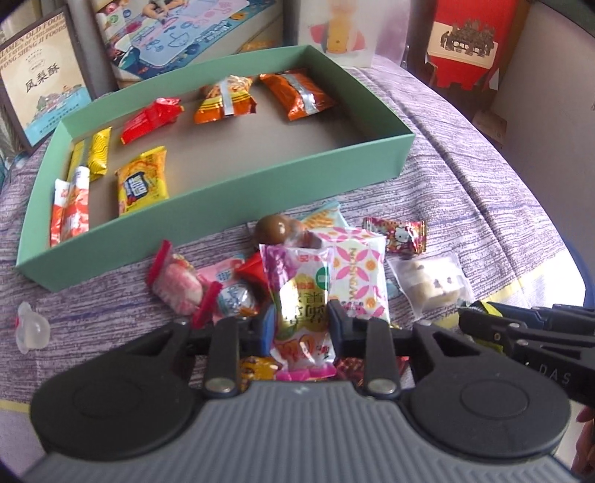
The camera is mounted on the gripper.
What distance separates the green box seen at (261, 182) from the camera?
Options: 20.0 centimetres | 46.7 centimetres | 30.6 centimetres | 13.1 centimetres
20.0 centimetres
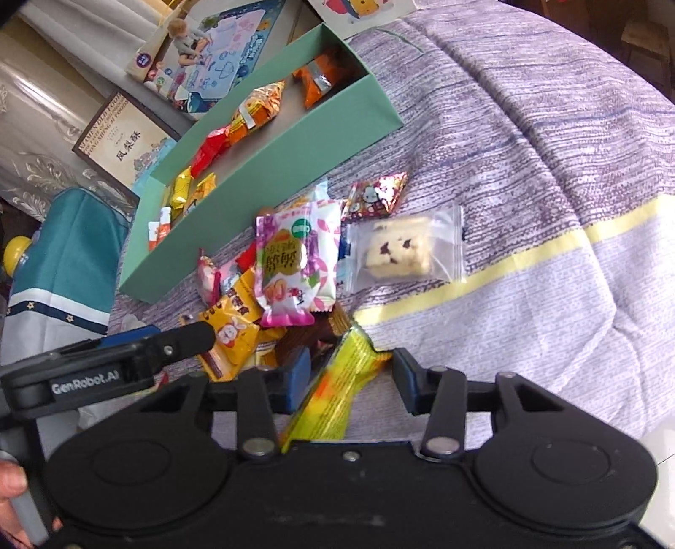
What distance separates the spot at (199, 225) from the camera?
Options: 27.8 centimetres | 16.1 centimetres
27.8 centimetres
